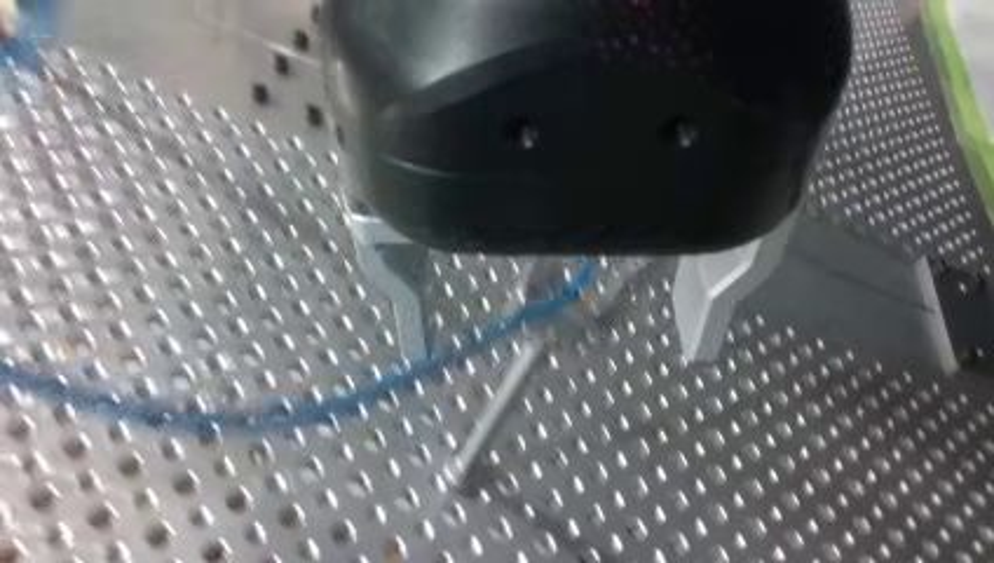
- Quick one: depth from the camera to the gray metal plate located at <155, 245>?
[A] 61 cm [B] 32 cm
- [B] 32 cm
